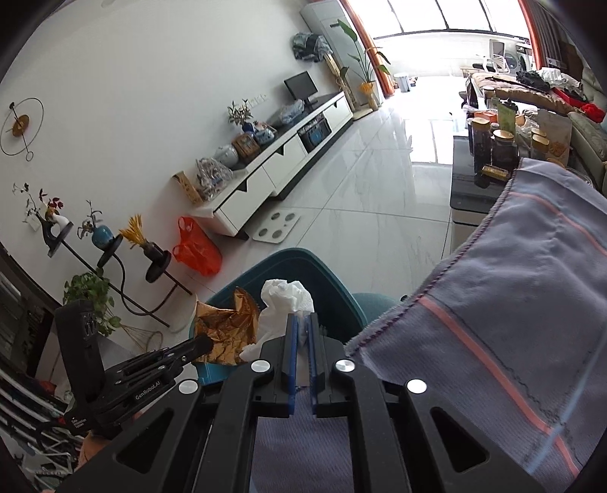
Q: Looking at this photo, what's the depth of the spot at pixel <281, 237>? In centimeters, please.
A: Looks like 147.5 cm.
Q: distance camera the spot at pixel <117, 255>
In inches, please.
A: Around 47.0 in.
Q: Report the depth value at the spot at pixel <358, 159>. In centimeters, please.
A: It's 173.8 cm away.
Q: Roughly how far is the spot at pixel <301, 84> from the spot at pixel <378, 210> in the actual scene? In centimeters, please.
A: approx 178.7 cm
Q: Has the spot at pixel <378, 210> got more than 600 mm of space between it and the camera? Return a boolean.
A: True
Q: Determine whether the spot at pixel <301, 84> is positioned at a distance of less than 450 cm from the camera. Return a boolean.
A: True
